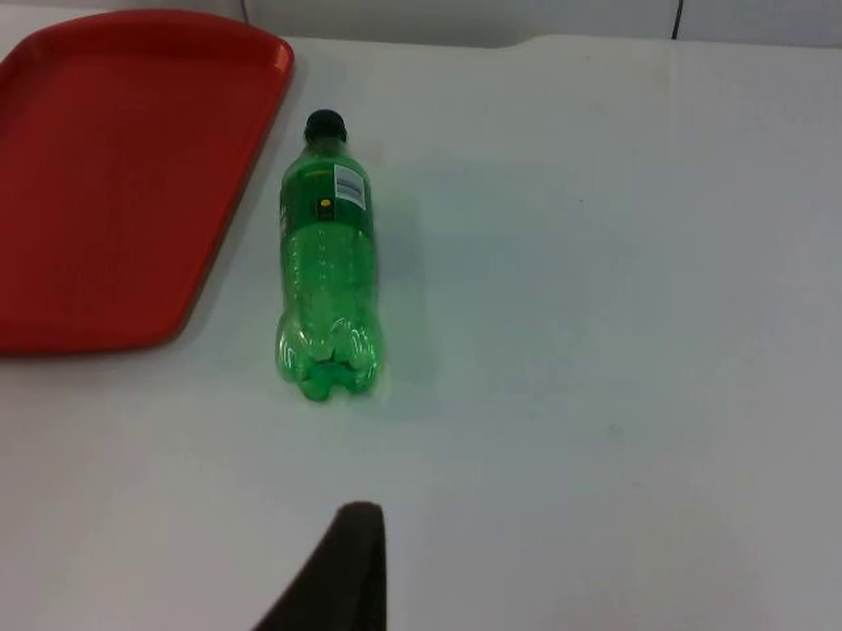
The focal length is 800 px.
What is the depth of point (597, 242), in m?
0.55
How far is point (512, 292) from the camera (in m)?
0.53
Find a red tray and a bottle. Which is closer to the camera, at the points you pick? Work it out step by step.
Red tray: pixel (138, 112), depth ≈ 67.2 cm
Bottle: pixel (329, 342), depth ≈ 46.4 cm
Comparison: 46.4 < 67.2
Answer: bottle
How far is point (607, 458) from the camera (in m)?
0.44
